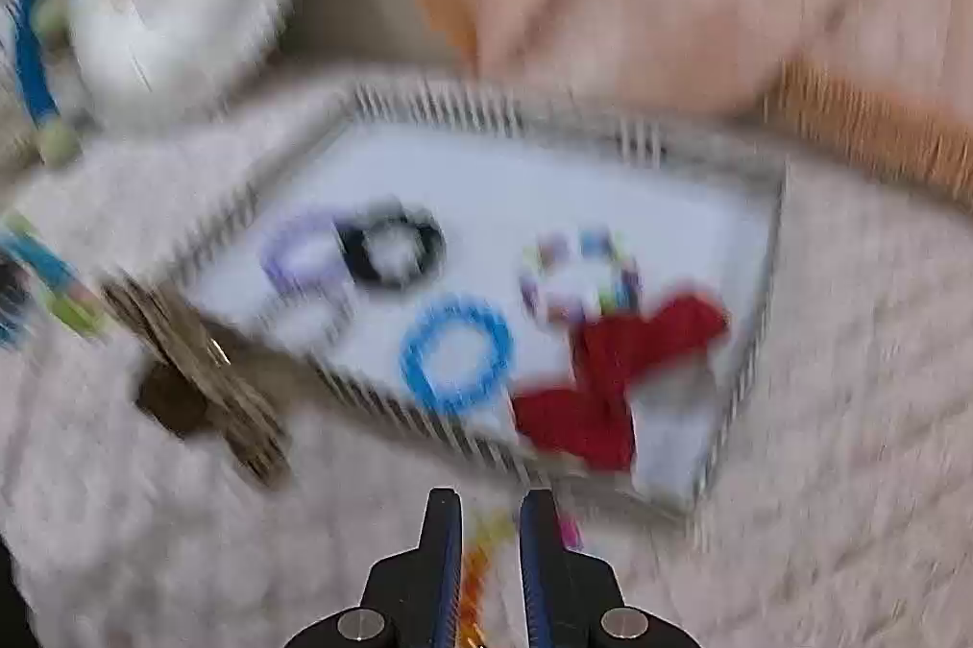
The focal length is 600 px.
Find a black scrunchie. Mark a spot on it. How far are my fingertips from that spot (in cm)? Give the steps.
Where the fingertips would meet: pixel (485, 523), depth ≈ 12.9 cm
Black scrunchie: pixel (356, 234), depth ≈ 35.0 cm
Forward = object depth − fingertip depth = 35.0 − 12.9 = 22.1 cm
Right of the fingertips ≈ -7.6 cm
Down from the fingertips ≈ -11.2 cm
Distance = √(forward² + right² + down²) = √(22.1² + (-7.6)² + (-11.2)²) = 25.9 cm
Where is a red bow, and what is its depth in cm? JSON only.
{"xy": [585, 420], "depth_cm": 24.9}
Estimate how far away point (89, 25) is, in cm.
50.5
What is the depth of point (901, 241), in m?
0.311
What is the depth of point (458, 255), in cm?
34.5
